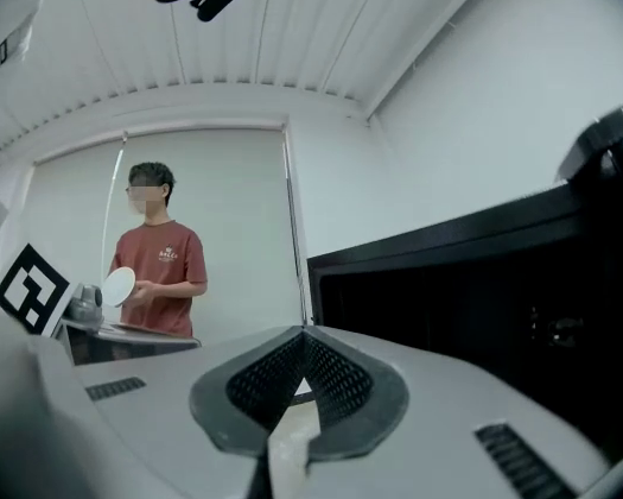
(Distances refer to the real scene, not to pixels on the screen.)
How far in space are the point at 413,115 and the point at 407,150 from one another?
0.349 m

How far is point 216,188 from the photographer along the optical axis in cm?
143.4

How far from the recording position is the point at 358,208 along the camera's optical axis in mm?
1567

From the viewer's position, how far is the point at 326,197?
4.868 feet

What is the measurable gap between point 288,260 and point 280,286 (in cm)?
23.8

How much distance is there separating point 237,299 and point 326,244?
862mm

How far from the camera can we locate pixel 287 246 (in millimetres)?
1569

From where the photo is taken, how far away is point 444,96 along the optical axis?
1006 mm

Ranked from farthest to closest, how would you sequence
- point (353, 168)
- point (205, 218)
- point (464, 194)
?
point (353, 168) > point (205, 218) > point (464, 194)

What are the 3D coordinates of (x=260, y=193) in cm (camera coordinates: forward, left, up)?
(155.6, 46.8, 51.7)

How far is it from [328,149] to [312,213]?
721mm

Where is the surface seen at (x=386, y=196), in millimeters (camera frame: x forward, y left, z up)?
(1699, -759, 527)

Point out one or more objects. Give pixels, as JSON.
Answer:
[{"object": "fridge", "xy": [513, 295]}]

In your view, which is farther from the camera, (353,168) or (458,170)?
(353,168)

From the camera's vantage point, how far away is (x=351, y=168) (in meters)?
1.632

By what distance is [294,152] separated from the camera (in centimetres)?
146.8

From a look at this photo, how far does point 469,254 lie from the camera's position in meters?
0.108
